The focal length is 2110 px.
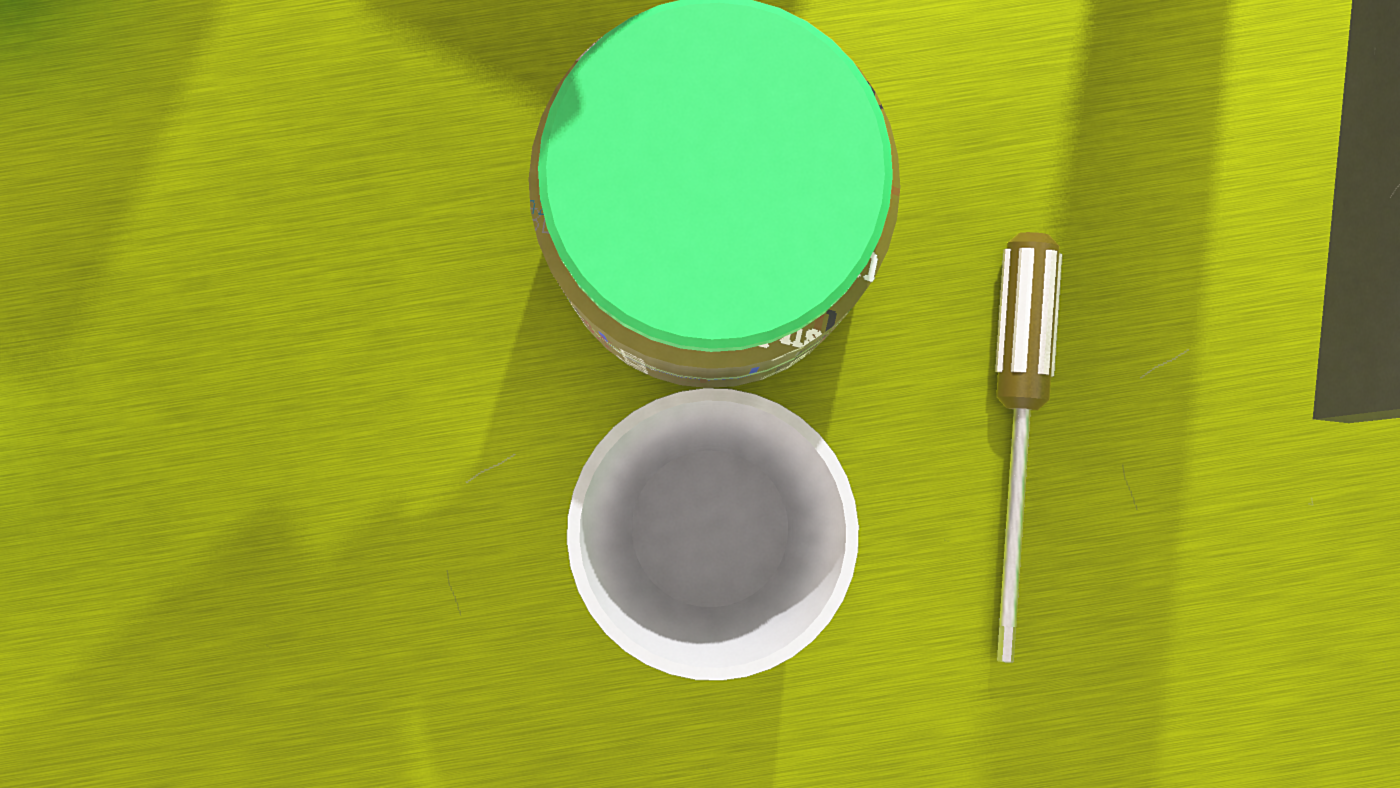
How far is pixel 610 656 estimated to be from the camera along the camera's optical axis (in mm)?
601

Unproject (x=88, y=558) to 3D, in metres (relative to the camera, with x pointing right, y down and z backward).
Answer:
(-0.174, 0.047, -0.601)

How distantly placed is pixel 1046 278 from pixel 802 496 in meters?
0.09

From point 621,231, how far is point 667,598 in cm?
14.1

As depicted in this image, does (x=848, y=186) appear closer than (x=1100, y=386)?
Yes

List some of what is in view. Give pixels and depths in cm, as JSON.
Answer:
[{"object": "cup", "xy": [712, 534], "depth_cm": 59.9}, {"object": "jar", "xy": [714, 189], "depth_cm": 48.8}]

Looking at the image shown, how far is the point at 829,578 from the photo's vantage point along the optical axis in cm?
53.1

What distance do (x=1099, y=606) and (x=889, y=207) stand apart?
0.16 m

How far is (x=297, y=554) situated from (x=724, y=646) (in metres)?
0.14

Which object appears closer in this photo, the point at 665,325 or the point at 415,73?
the point at 665,325

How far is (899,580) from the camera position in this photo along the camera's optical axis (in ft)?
1.98

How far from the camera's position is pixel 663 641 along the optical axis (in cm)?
53.8

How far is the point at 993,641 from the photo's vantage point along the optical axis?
602 mm

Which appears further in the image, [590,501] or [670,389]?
[670,389]

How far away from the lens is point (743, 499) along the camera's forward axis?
59.9cm

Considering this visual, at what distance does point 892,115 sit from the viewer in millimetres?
609

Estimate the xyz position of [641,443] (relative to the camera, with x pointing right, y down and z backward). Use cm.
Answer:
(-1.5, 1.3, -54.8)

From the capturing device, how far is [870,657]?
601mm
